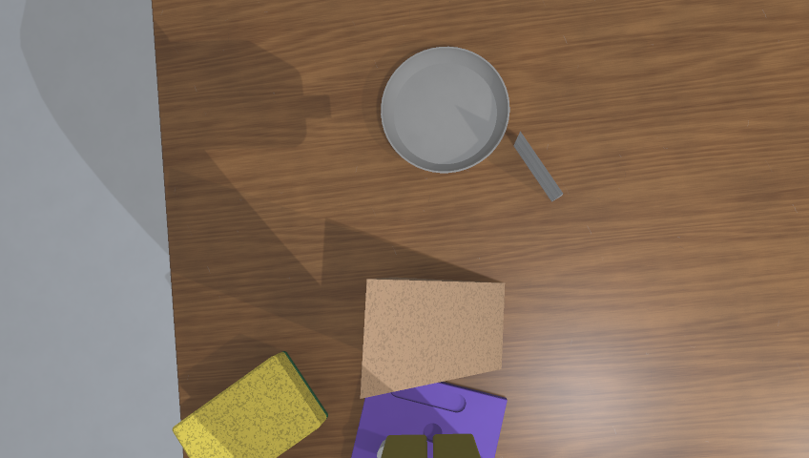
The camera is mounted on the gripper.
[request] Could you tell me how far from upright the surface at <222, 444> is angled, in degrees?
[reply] 90
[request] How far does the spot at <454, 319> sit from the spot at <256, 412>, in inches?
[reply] 7.3
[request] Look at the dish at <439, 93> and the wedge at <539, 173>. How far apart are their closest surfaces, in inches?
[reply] 0.4
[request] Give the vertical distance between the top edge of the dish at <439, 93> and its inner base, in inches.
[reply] 0.5
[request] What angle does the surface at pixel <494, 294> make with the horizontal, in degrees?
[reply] 58
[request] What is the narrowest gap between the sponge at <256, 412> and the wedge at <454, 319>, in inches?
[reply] 2.7
